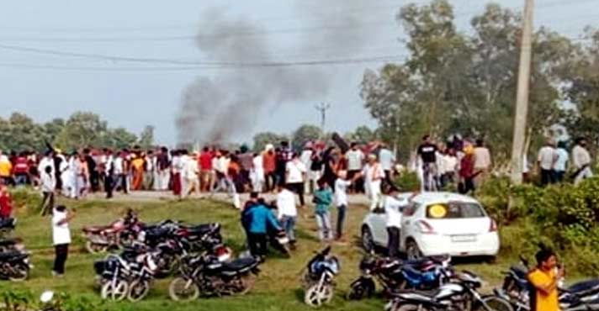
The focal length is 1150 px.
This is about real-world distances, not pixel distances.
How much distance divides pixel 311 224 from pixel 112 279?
8.25 meters

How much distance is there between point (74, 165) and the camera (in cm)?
3697

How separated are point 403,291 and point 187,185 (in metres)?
17.6

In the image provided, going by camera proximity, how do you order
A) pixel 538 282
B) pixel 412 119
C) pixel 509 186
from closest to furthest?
1. pixel 538 282
2. pixel 509 186
3. pixel 412 119

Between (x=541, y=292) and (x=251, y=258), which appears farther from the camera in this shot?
(x=251, y=258)

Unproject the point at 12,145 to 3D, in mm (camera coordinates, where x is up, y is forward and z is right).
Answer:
(674, 79745, -19981)

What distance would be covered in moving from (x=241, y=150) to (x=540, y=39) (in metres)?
23.4

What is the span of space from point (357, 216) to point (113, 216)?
308 inches

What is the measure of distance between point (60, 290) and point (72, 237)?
763 cm

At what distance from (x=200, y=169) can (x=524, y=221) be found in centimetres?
1284

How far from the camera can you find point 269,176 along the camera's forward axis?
3298cm

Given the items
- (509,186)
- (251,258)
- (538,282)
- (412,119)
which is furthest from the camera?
(412,119)

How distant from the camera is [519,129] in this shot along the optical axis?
28556 millimetres

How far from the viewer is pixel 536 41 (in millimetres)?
53121

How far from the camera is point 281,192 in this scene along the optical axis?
2626cm

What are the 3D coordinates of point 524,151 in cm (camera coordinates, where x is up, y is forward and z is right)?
(10, 3067, 603)

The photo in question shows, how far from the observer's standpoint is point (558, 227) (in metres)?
25.0

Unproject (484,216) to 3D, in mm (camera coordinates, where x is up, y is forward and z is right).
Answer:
(-1272, 23898, 3850)

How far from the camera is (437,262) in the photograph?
19.5 m

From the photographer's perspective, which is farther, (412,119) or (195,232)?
(412,119)

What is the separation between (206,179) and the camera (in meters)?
35.7

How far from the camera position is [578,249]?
24011 mm
